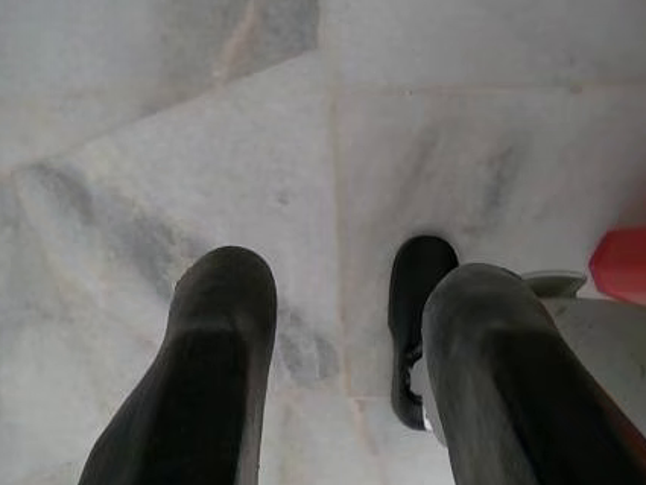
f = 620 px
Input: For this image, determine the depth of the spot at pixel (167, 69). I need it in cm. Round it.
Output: 65 cm.
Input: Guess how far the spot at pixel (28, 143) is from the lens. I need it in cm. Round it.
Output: 66 cm.
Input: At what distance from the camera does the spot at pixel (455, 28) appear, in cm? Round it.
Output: 63 cm.
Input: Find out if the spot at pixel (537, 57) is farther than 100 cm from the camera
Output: No.
